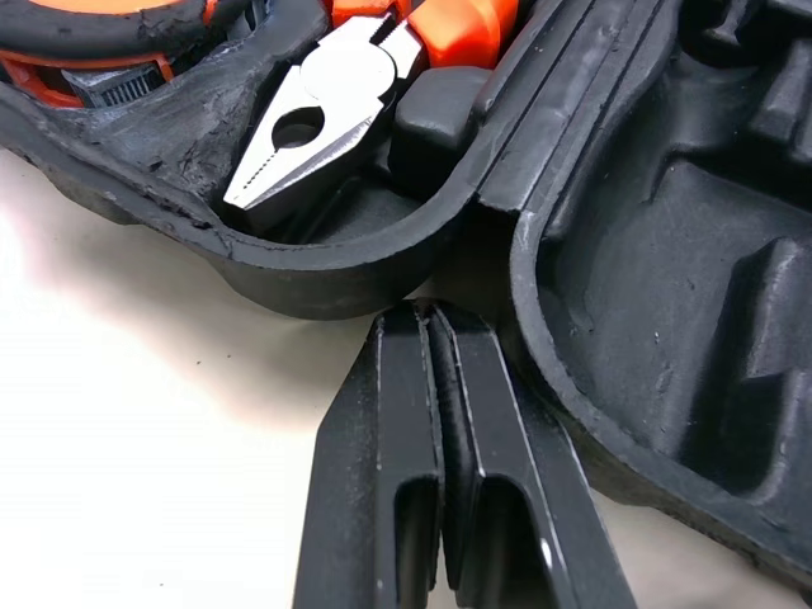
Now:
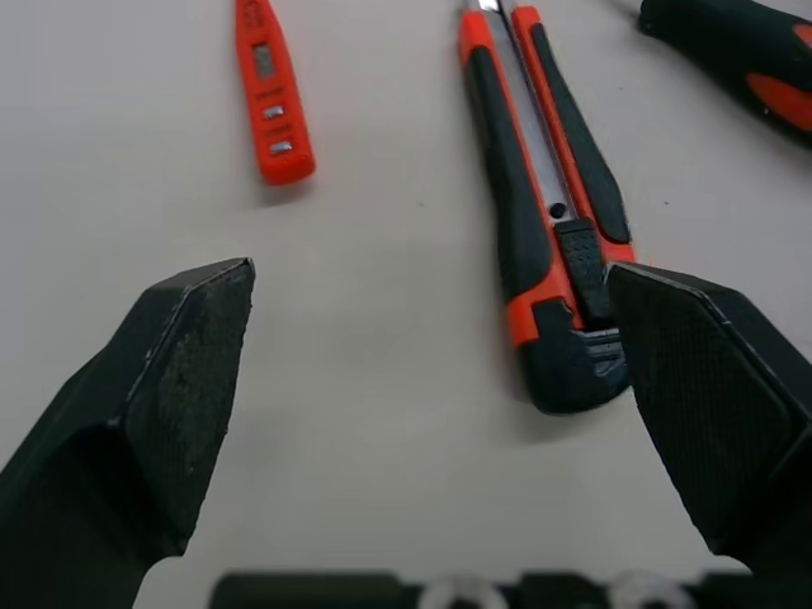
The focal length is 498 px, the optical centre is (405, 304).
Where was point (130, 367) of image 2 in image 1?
on the gripper
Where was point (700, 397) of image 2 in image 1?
on the gripper
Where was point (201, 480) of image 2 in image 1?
on the gripper
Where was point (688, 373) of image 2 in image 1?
on the gripper
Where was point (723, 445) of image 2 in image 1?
on the gripper
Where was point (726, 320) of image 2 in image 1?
on the gripper
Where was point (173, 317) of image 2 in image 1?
on the gripper
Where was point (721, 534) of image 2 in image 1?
on the gripper
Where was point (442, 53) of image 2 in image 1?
out of view
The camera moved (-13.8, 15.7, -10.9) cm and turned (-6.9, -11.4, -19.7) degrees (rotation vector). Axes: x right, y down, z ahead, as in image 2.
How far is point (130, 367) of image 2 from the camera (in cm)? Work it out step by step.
Same point in image 1: it moves with the camera, so can't triangulate
Depth by eye ≈ 5.9 cm
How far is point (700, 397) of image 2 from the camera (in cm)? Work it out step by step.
Same point in image 1: it moves with the camera, so can't triangulate
Depth by eye ≈ 6.8 cm
